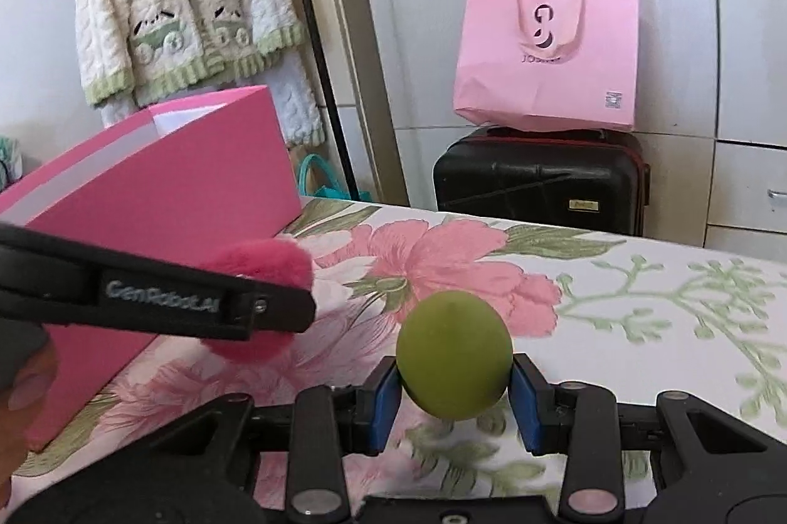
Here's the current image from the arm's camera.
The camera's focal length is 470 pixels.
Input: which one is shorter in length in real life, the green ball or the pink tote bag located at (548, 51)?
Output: the green ball
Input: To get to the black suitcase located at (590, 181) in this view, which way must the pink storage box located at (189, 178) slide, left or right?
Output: right
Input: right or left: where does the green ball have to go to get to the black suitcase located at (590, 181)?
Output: right
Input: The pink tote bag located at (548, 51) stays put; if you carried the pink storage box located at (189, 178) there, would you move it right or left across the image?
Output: right
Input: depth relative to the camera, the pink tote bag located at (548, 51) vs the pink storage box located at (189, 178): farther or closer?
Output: farther
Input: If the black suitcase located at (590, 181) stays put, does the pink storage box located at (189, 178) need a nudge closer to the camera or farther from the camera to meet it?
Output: farther
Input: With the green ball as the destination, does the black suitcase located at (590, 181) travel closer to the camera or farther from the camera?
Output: closer
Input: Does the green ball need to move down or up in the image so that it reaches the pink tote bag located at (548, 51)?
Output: up
